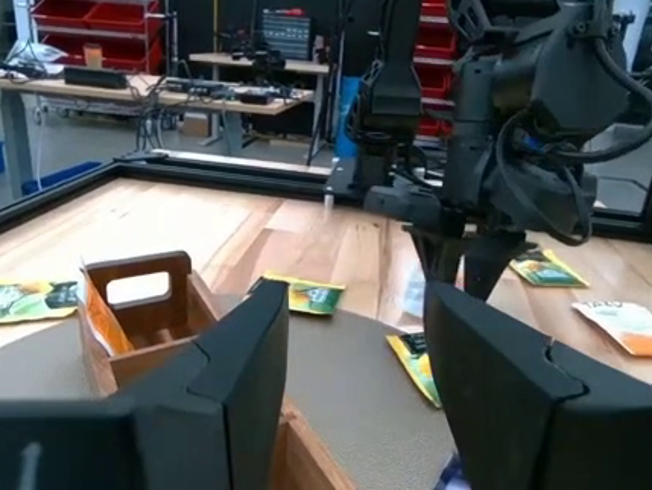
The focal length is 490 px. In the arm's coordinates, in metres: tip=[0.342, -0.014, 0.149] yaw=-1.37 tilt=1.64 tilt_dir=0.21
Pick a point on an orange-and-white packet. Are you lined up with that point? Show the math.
Orange-and-white packet: pixel (625, 320)
Spot straight below the gripper: below the image
Gap right in the image: about 0.274 m
Gap up in the image: about 0.283 m
Image right, in the arm's axes = (cos(yaw), sin(yaw)) = (cos(-1.37), sin(-1.37)) = (0.199, -0.980)
Image up, in the arm's axes = (-sin(yaw), cos(yaw)) = (0.980, 0.199)
Move = gap right * image right + gap up * image up = 0.274 * (0.199, -0.980) + 0.283 * (0.980, 0.199) = (0.332, -0.212) m
Goal = tip + move = (0.342, -0.014) + (0.332, -0.212) = (0.674, -0.226) m
Length of the move = sqrt(0.332^2 + (-0.212)^2) = 0.394 m
Lined up (within 0.02 m)? 0.394 >= 0.02, so no
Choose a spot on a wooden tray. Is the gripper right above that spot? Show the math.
Wooden tray: pixel (163, 321)
Spot straight below the gripper: below the image
Gap right in the image: about -0.101 m
Gap up in the image: about 0.206 m
Image right, in the arm's axes = (cos(yaw), sin(yaw)) = (cos(-1.37), sin(-1.37)) = (0.199, -0.980)
Image up, in the arm's axes = (-sin(yaw), cos(yaw)) = (0.980, 0.199)
Move = gap right * image right + gap up * image up = -0.101 * (0.199, -0.980) + 0.206 * (0.980, 0.199) = (0.182, 0.140) m
Goal = tip + move = (0.342, -0.014) + (0.182, 0.140) = (0.524, 0.126) m
Length of the move = sqrt(0.182^2 + 0.140^2) = 0.230 m
Lined up (within 0.02 m)? 0.230 >= 0.02, so no
